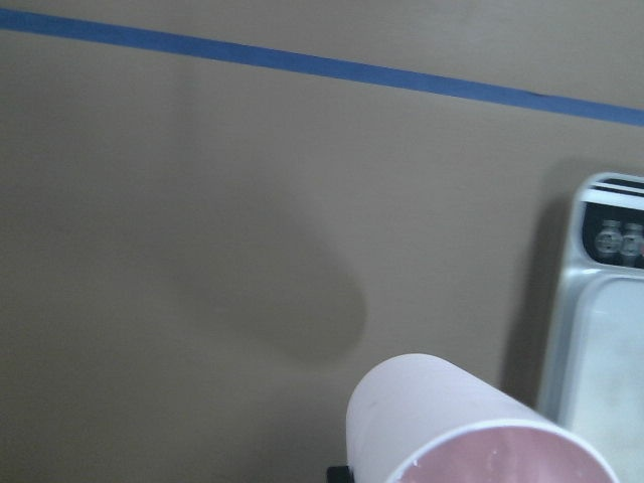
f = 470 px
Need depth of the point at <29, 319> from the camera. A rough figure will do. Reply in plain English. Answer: Close to 24 centimetres.
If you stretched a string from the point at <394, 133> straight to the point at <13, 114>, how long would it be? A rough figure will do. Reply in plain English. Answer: The distance is about 20 centimetres.
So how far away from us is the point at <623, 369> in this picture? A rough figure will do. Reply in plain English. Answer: It's 25 centimetres away.
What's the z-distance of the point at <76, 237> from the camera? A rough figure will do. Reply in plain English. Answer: Roughly 24 centimetres from the viewpoint.
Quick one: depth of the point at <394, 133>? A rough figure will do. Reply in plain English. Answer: I'd say 26 centimetres.
